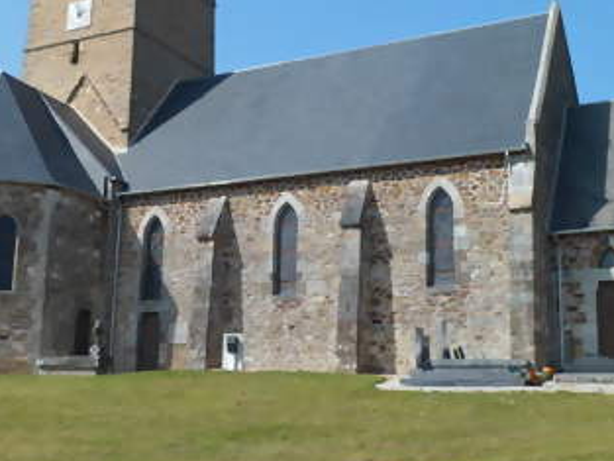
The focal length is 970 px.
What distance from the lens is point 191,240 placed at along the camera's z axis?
30.4 m

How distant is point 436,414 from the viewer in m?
18.4

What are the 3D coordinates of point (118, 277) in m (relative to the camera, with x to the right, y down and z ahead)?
(-6.14, 1.53, 31.16)

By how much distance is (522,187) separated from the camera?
2566 cm

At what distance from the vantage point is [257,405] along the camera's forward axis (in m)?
20.0

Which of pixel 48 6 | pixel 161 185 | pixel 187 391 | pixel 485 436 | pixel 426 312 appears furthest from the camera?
pixel 48 6

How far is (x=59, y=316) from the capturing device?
97.5ft

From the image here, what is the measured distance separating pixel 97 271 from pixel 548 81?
15217mm

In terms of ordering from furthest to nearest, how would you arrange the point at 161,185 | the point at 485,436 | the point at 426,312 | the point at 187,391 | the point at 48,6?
the point at 48,6 → the point at 161,185 → the point at 426,312 → the point at 187,391 → the point at 485,436

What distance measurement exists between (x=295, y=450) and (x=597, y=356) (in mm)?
12645

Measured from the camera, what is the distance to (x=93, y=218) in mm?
31445

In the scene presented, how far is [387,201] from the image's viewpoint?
2786 centimetres

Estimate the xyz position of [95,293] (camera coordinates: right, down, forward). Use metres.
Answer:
(-6.89, 2.04, 31.04)

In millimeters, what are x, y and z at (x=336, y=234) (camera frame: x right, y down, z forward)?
(826, 102, 28134)

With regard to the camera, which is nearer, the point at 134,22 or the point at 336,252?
the point at 336,252

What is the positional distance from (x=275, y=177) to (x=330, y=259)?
3.23 metres

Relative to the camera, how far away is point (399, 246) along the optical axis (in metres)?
27.4

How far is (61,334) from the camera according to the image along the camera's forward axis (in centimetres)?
2973

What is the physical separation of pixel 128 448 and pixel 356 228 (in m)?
12.4

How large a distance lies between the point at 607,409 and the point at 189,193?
53.0 feet

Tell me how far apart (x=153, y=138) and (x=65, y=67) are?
5.94 metres

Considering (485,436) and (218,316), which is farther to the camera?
(218,316)

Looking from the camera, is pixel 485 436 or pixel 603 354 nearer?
pixel 485 436
